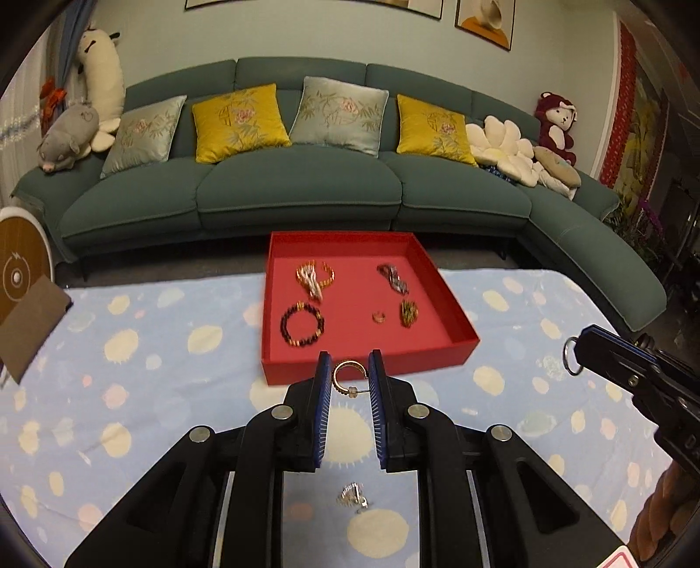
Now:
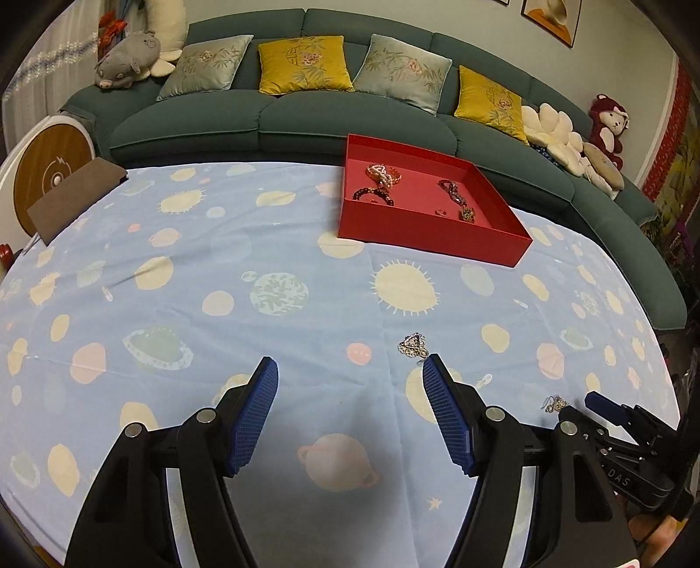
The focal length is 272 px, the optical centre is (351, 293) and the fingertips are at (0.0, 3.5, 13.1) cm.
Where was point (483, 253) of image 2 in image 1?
[426, 364]
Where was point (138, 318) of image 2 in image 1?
[118, 482]
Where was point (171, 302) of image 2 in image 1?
[138, 468]
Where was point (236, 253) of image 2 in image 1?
[178, 416]
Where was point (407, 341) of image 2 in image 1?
[345, 492]
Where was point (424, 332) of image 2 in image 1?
[360, 481]
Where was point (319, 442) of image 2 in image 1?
out of view
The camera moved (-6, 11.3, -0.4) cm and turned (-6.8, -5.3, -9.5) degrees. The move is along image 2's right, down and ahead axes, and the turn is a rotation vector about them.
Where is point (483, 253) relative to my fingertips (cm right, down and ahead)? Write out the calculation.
Same point in image 1: (426, 364)
Lens distortion: too large to triangulate
Depth ~ 30.1 cm
Right of the camera ~ 16.0 cm
Down from the camera ~ -4.9 cm
Offset = (right, down, depth) - fingertips = (16.0, -4.9, 30.1) - (0.0, 3.5, 13.1) = (16.0, -8.4, 17.0) cm
Is that point where the fingertips would close? no
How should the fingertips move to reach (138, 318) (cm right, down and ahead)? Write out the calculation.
Same point in image 1: (118, 482)
Lens distortion: too large to triangulate
Depth ~ 18.5 cm
Right of the camera ~ -18.8 cm
Down from the camera ~ 2.2 cm
Offset = (right, down, depth) - fingertips = (-18.8, 2.2, 18.5) - (0.0, 3.5, 13.1) = (-18.8, -1.3, 5.4) cm
Is that point where the fingertips would close? no
